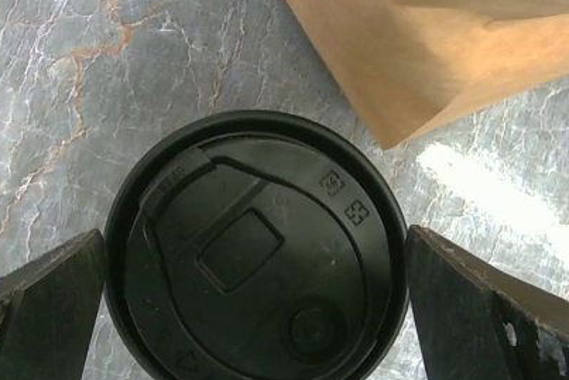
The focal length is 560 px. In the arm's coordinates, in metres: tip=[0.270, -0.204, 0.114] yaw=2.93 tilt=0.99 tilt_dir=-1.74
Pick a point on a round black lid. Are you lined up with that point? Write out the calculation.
Round black lid: at (257, 291)
Where the gripper would land if lowered vertically: (254, 243)
Offset right in the image ~ 0.001 m
Offset up in the image ~ -0.013 m
Image right, in the arm's axes = (cos(yaw), sin(yaw)) = (cos(2.93), sin(2.93)) = (-0.978, 0.210)
Image up, in the arm's axes = (-sin(yaw), cos(yaw)) = (-0.210, -0.978)
Move = offset right * image right + offset up * image up = 0.001 * (-0.978, 0.210) + (-0.013) * (-0.210, -0.978) = (0.002, 0.013) m
Target = tip + move = (0.270, -0.204) + (0.002, 0.013) = (0.272, -0.191) m
Length of the move = sqrt(0.002**2 + 0.013**2) = 0.013 m
Lined up (within 0.02 m)? 0.013 < 0.02, so yes
